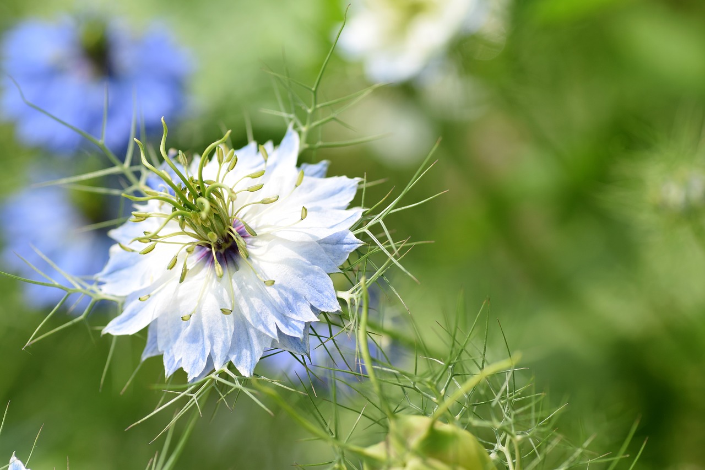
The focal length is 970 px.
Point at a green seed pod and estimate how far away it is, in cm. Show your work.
Location: (427, 448)
Edge pixels: (369, 447), (486, 449)
Apparent size = sqrt((486 - 369)**2 + (449 - 447)**2) = 117 px
True size ~ 1.5 cm
Depth = focal length * true size / apparent size = 970 * 1.5 / 117 = 12.4 cm
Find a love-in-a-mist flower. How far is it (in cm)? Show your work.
Location: (231, 255)
Edge pixels: (112, 334), (357, 179)
Apparent size = sqrt((357 - 112)**2 + (334 - 179)**2) = 290 px
True size ~ 4.4 cm
Depth = focal length * true size / apparent size = 970 * 4.4 / 290 = 14.7 cm
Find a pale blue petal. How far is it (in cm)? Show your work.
Location: (140, 312)
Edge pixels: (103, 334), (175, 289)
Apparent size = sqrt((175 - 103)**2 + (334 - 289)**2) = 85 px
True size ~ 1.3 cm
Depth = focal length * true size / apparent size = 970 * 1.3 / 85 = 14.8 cm
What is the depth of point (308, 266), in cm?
14.3
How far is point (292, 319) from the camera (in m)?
0.14
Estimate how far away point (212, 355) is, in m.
0.14
